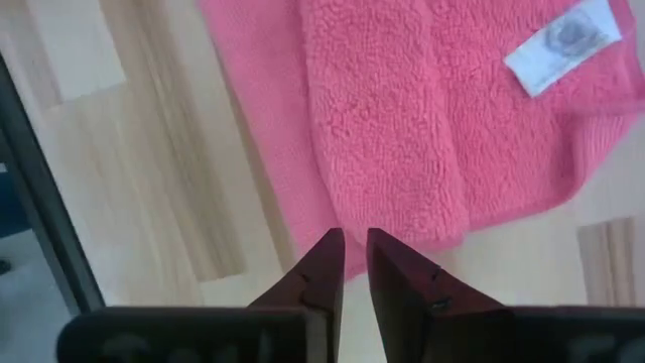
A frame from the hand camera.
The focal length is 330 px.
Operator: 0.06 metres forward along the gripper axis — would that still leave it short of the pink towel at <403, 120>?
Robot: nope
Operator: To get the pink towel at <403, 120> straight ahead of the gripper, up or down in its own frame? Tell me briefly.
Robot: Shift up.
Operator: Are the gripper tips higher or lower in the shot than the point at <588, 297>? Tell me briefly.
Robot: In the shot, the gripper tips appear higher than the point at <588, 297>.
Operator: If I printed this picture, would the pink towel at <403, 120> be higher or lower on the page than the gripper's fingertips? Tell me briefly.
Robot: The pink towel at <403, 120> is higher in the picture.
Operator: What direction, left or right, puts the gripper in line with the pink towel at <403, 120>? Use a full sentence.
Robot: Horizontally, the pink towel at <403, 120> is offset from the gripper to the right.
